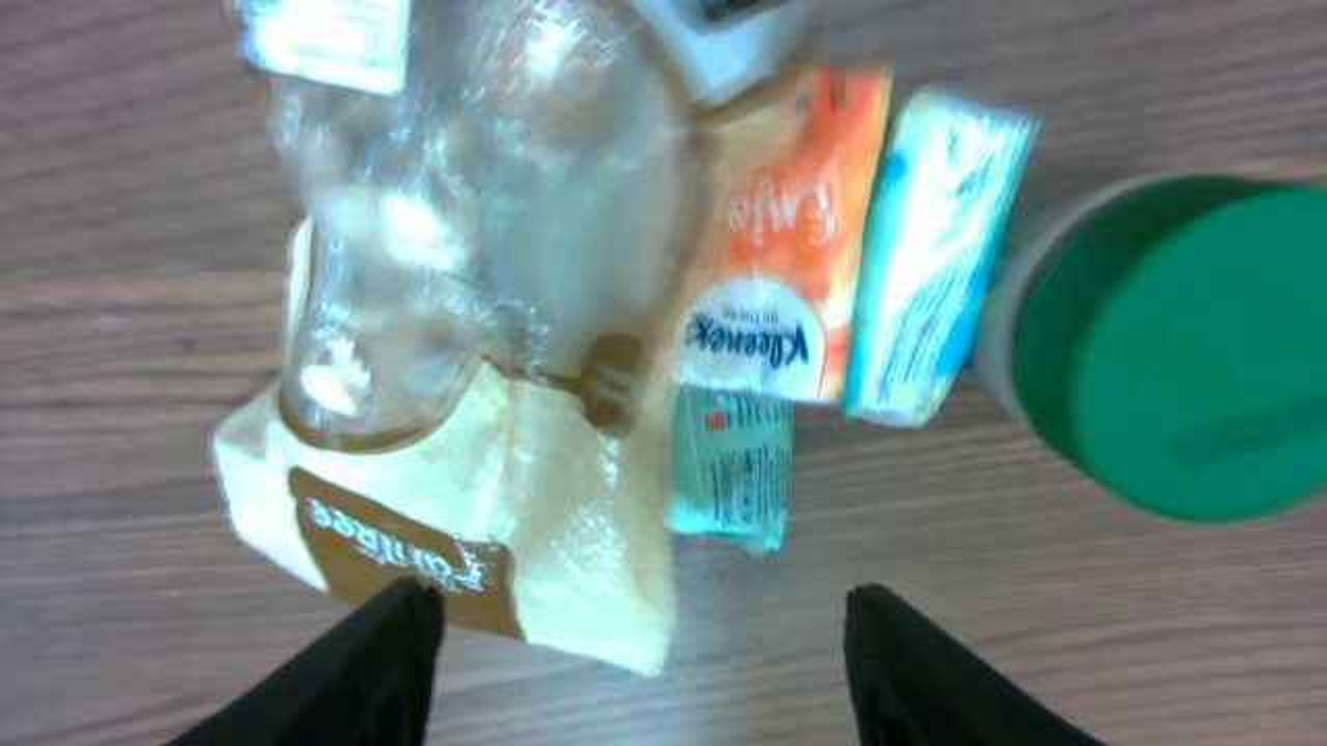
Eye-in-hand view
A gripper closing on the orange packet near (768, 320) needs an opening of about 33 mm.
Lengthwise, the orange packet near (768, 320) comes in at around 72 mm.
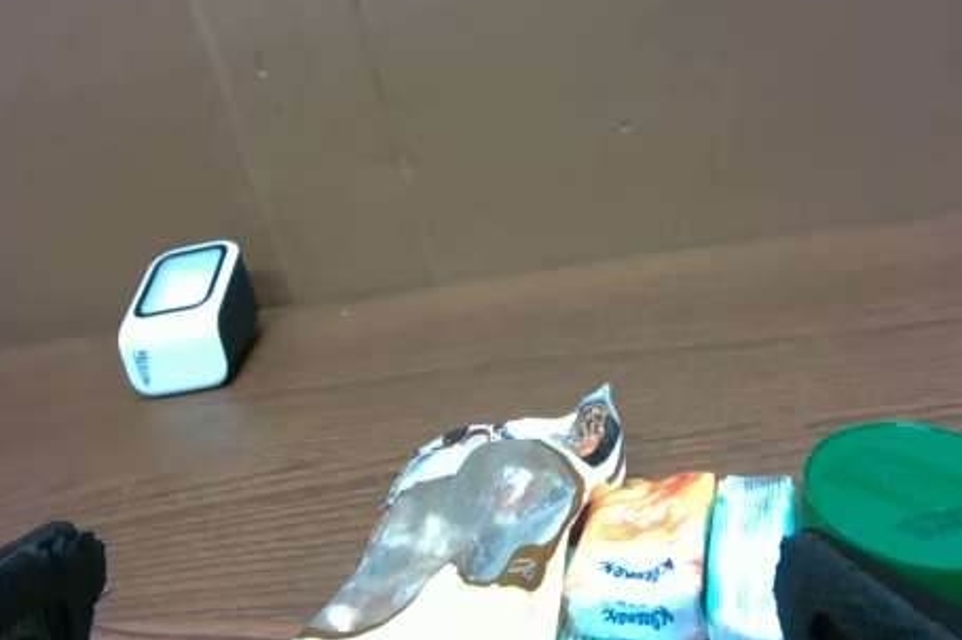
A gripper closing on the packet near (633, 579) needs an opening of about 47 mm.
